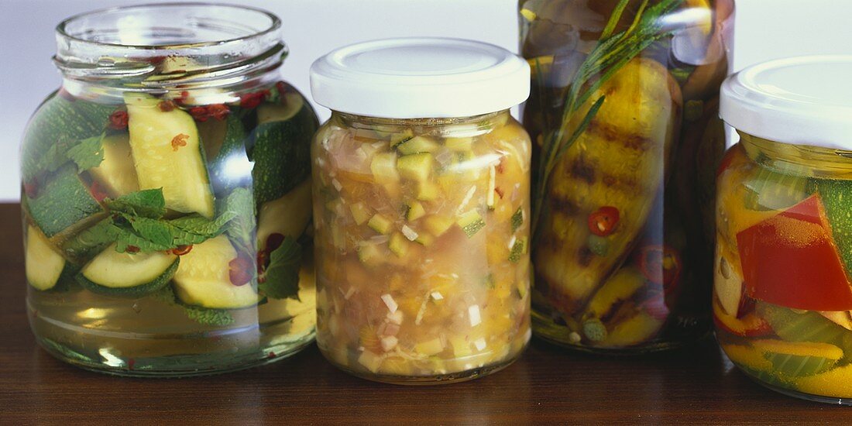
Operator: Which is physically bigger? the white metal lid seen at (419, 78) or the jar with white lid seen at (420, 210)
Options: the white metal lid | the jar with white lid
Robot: the jar with white lid
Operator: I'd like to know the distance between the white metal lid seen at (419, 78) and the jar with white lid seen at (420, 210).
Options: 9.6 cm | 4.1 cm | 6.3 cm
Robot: 4.1 cm
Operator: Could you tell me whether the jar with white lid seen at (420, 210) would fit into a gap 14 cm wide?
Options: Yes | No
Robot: Yes
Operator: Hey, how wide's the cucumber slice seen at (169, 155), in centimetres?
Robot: 2.3 cm
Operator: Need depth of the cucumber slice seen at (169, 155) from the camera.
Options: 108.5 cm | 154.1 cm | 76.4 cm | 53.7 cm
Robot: 53.7 cm
